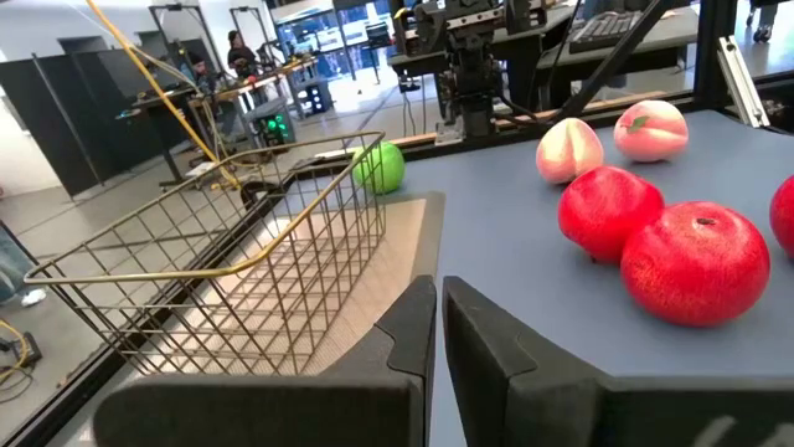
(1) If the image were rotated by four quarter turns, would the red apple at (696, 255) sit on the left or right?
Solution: Right.
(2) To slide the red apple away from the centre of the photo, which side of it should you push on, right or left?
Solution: Left.
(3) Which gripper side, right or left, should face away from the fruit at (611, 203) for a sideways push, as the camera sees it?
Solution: Left.
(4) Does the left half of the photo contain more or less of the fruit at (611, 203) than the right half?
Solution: Less.
